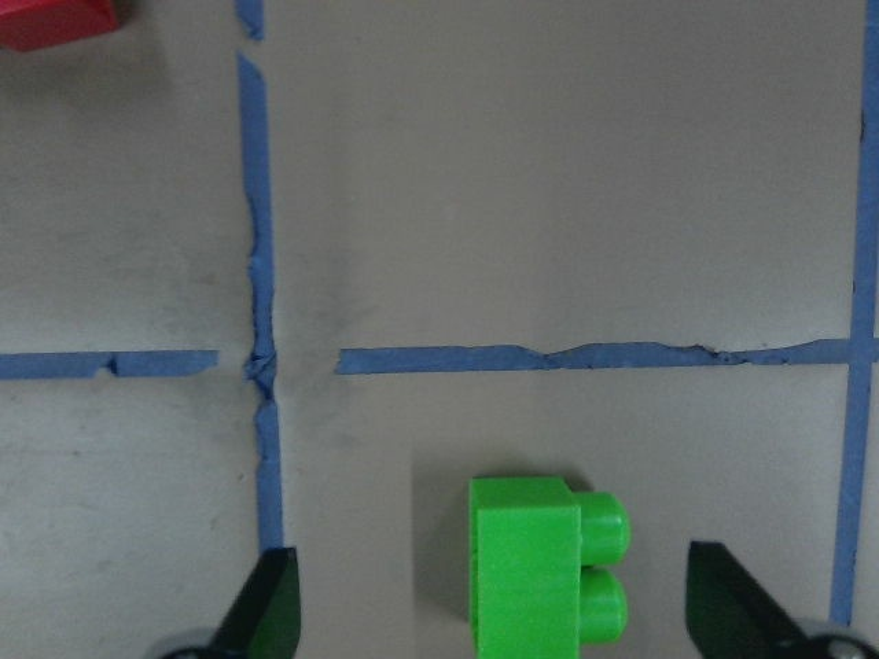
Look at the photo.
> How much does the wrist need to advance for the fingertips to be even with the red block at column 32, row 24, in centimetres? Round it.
7 cm.
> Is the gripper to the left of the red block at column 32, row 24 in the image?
No.
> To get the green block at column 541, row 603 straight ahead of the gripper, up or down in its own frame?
Down.
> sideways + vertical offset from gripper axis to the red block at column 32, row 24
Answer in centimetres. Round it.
15 cm to the left / 15 cm up.
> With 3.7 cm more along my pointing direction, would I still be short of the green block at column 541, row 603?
Yes.
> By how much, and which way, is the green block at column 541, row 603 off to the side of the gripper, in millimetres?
24 mm to the right.
